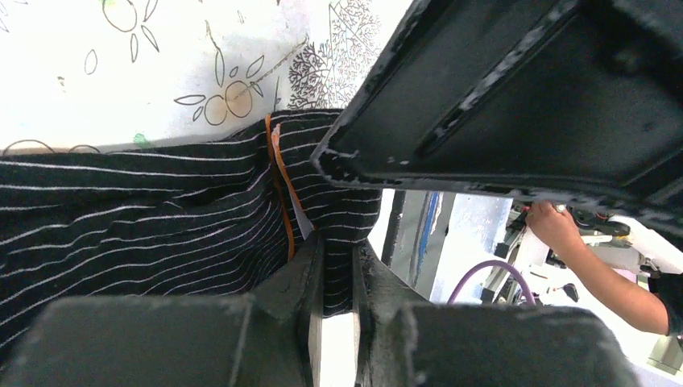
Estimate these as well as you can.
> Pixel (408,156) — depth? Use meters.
0.096
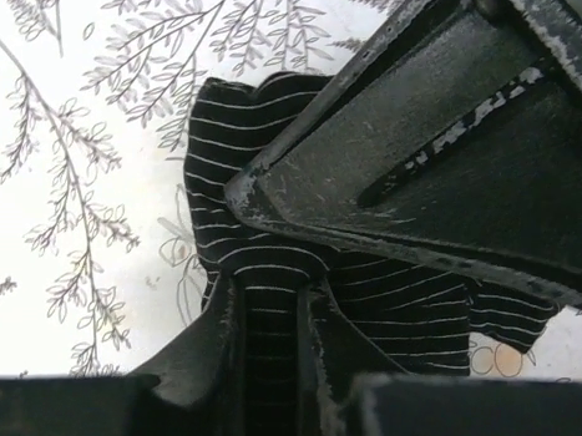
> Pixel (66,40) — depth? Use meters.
0.172
